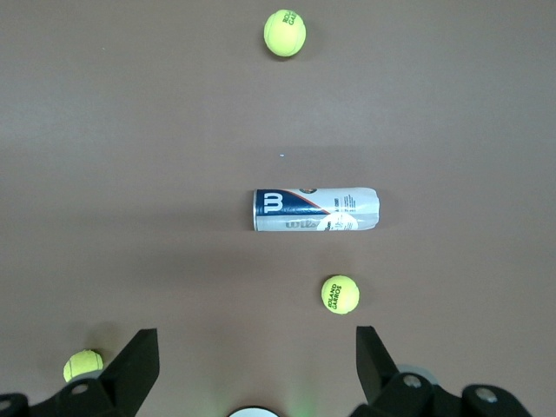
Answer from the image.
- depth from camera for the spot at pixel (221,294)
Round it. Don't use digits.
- Sixty-six centimetres
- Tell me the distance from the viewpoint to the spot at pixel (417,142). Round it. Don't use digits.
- Sixty-one centimetres
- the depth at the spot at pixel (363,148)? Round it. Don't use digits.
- Sixty-one centimetres
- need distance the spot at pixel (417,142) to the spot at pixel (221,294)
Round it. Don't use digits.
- Forty-seven centimetres
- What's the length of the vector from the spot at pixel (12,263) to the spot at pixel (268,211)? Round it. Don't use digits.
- Fifty-three centimetres
